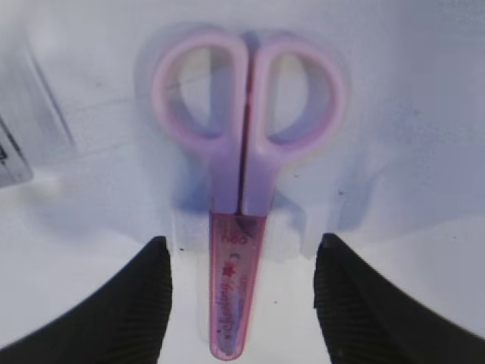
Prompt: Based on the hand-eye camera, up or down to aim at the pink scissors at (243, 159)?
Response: up

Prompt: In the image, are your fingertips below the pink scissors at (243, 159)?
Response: yes

